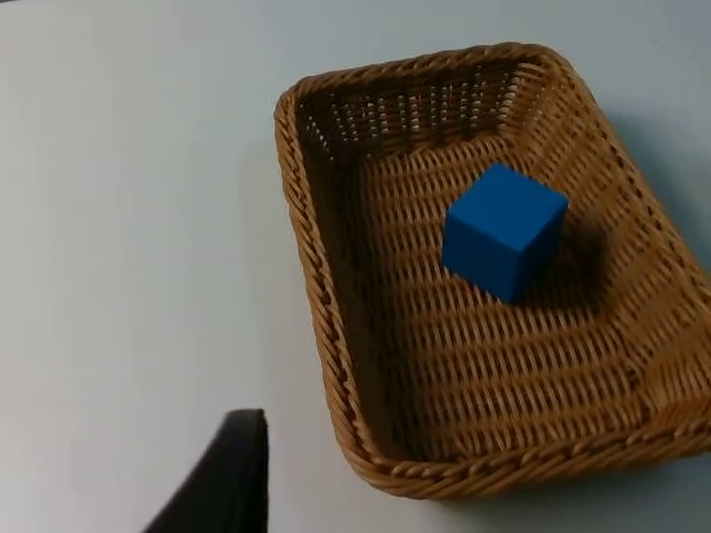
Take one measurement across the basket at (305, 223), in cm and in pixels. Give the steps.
True span ~ 19.7 cm
Edge pixels: (310, 303), (676, 231)
Span in the image = sqrt((676 - 310)**2 + (303 - 231)**2) = 373 px
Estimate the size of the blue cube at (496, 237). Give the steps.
True span ~ 7.1 cm
Edge pixels: (470, 283), (531, 178)
Span in the image = sqrt((531 - 470)**2 + (283 - 178)**2) = 121 px
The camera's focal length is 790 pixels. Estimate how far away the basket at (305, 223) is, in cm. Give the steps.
Distance = focal length * true span / span in the image = 790 * 19.7 / 373 = 41.7 cm
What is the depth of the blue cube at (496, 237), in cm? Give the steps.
Distance = focal length * true span / span in the image = 790 * 7.1 / 121 = 46.4 cm
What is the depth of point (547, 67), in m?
0.525
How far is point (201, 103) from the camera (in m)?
0.635
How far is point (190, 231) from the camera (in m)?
0.543
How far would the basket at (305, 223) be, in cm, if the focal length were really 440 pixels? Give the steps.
Distance = focal length * true span / span in the image = 440 * 19.7 / 373 = 23.2 cm
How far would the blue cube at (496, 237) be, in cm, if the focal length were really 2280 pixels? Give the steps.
Distance = focal length * true span / span in the image = 2280 * 7.1 / 121 = 133.8 cm
